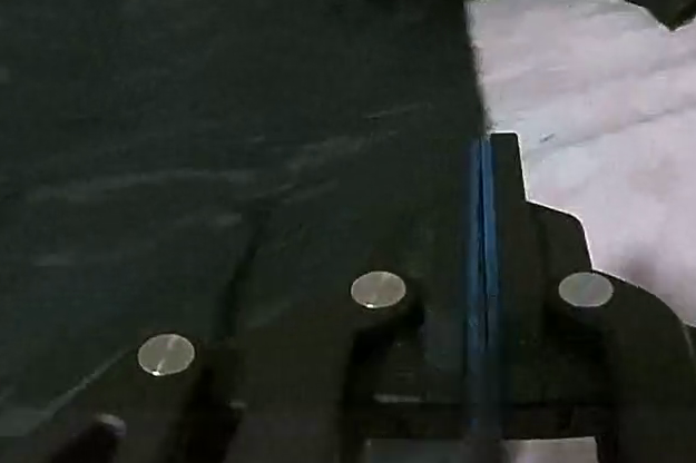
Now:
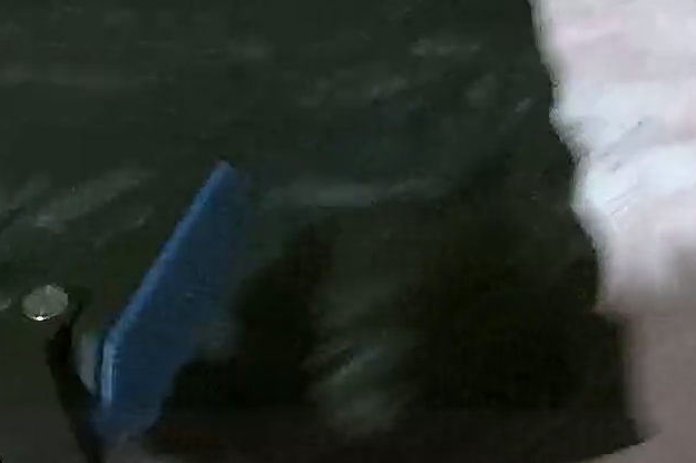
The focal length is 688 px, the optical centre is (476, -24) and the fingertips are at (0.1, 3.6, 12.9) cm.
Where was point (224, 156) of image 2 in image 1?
[244, 231]
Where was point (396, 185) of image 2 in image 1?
[363, 228]
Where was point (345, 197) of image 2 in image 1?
[327, 246]
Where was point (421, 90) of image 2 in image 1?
[380, 145]
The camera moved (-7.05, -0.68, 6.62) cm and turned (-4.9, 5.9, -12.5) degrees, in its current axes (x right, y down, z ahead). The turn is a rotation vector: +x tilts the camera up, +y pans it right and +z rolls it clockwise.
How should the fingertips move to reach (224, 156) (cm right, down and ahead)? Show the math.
Match in image 1: (244, 231)
Lens distortion: too large to triangulate
Depth by eye ≈ 20.8 cm
Right of the camera ≈ -8.2 cm
Down from the camera ≈ 5.9 cm
Offset = (right, down, depth) - fingertips = (-8.2, 5.9, 20.8) - (0.1, 3.6, 12.9) = (-8.3, 2.3, 7.9) cm
If I closed now, would that point be between the fingertips? no
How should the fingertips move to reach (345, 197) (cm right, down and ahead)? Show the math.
Match in image 1: (327, 246)
Lens distortion: too large to triangulate
Depth by eye ≈ 19.7 cm
Right of the camera ≈ -3.9 cm
Down from the camera ≈ 6.7 cm
Offset = (right, down, depth) - fingertips = (-3.9, 6.7, 19.7) - (0.1, 3.6, 12.9) = (-4.0, 3.1, 6.8) cm
If I closed now, would that point be between the fingertips? no
